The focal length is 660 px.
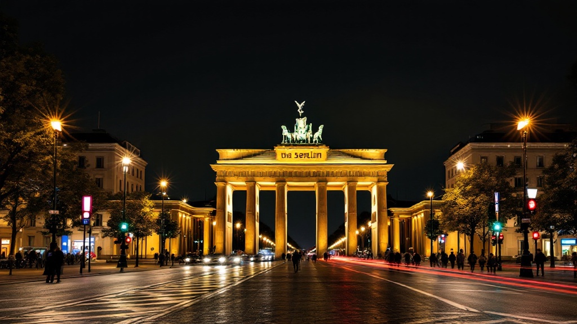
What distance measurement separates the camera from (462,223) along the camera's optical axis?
74.0 metres

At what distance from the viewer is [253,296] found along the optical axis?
949 inches

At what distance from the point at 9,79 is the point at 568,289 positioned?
33.8 meters

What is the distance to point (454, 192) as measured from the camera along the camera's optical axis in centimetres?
7350

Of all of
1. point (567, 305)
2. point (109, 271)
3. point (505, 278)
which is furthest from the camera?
point (109, 271)

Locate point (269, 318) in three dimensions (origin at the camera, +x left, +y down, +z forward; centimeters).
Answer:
(46, 386, 1628)

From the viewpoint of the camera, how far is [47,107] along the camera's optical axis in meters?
48.0

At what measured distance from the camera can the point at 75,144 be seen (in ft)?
179

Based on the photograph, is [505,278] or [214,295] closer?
[214,295]

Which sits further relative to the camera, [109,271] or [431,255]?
[431,255]

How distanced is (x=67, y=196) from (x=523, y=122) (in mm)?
36881

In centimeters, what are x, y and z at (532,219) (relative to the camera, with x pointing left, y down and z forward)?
(-2386, 565, 6481)

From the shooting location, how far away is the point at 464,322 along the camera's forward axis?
15359 millimetres

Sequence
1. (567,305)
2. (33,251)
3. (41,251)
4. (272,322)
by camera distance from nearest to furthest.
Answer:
(272,322) → (567,305) → (33,251) → (41,251)

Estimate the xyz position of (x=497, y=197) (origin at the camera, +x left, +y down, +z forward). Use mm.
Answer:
(-15729, 2696, 49875)

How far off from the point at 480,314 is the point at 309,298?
7.16 metres

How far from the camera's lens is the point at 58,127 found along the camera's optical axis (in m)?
42.9

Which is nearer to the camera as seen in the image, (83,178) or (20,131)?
(20,131)

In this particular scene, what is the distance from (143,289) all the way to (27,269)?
35272mm

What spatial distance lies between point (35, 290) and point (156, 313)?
13.7 meters

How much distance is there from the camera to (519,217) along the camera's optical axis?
7094cm

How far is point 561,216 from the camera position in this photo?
5762 cm

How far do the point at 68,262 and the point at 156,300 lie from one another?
5637 cm
